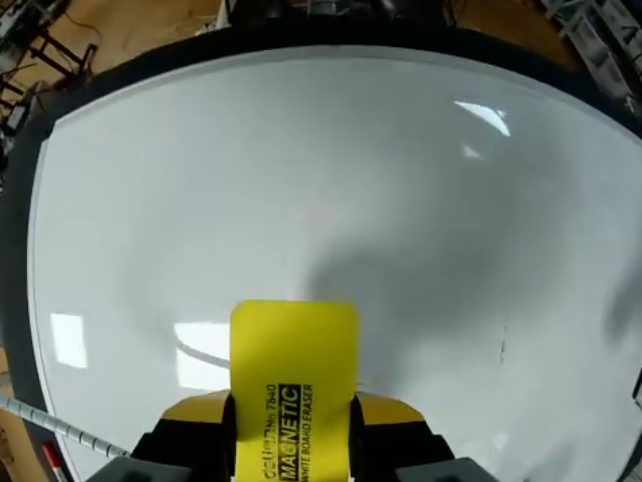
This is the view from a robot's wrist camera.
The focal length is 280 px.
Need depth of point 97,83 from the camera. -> 208 mm
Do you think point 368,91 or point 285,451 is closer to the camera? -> Point 285,451
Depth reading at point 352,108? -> 189 mm
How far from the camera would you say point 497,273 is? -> 174 mm
